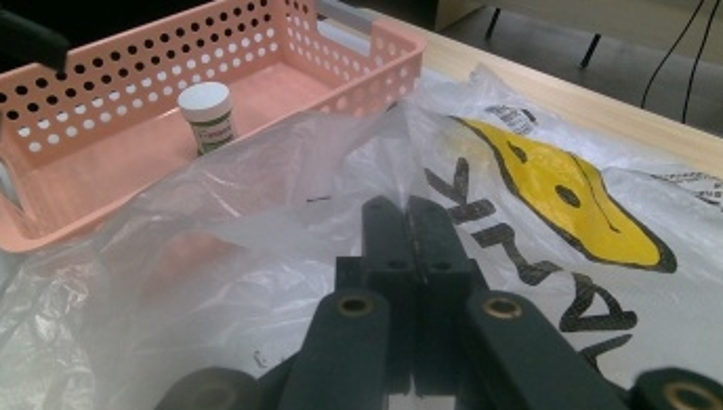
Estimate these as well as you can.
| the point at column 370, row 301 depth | 7.0 cm |
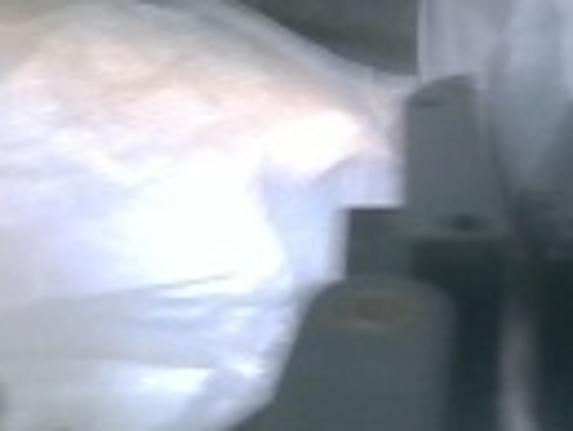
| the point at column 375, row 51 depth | 168.2 cm |
